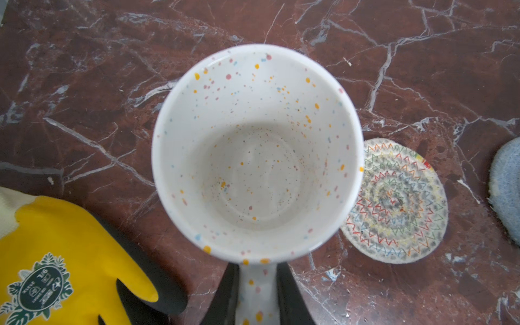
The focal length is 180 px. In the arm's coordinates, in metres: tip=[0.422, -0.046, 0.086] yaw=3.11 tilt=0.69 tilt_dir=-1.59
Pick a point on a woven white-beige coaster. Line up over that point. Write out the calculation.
Woven white-beige coaster: at (399, 202)
Spot straight below the gripper: (257, 267)
Offset right in the picture ≈ 0.130 m
Offset up in the picture ≈ 0.031 m
Picture right, in the arm's axes = (cos(yaw), sin(yaw)) = (cos(3.11), sin(3.11)) = (-1.000, 0.032)
Picture up, in the arm's axes = (-sin(yaw), cos(yaw)) = (-0.032, -1.000)
Move = offset right * picture right + offset up * picture up = 0.130 * (-1.000, 0.032) + 0.031 * (-0.032, -1.000) = (-0.131, -0.027) m
Target = tip + move = (0.422, -0.046) + (-0.131, -0.027) = (0.291, -0.073) m
Length of the move = sqrt((-0.131)^2 + (-0.027)^2) = 0.134 m
Lined up before moving (within 0.02 m)? 0.134 >= 0.02, so no
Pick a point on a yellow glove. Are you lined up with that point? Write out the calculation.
Yellow glove: at (56, 253)
Spot straight below the gripper: (257, 267)
Offset right in the picture ≈ -0.157 m
Offset up in the picture ≈ -0.004 m
Picture right, in the arm's axes = (cos(yaw), sin(yaw)) = (cos(3.11), sin(3.11)) = (-1.000, 0.032)
Picture up, in the arm's axes = (-sin(yaw), cos(yaw)) = (-0.032, -1.000)
Move = offset right * picture right + offset up * picture up = -0.157 * (-1.000, 0.032) + (-0.004) * (-0.032, -1.000) = (0.157, -0.001) m
Target = tip + move = (0.422, -0.046) + (0.157, -0.001) = (0.579, -0.047) m
Length of the move = sqrt(0.157^2 + (-0.001)^2) = 0.157 m
Lined up (within 0.02 m)? 0.157 >= 0.02, so no
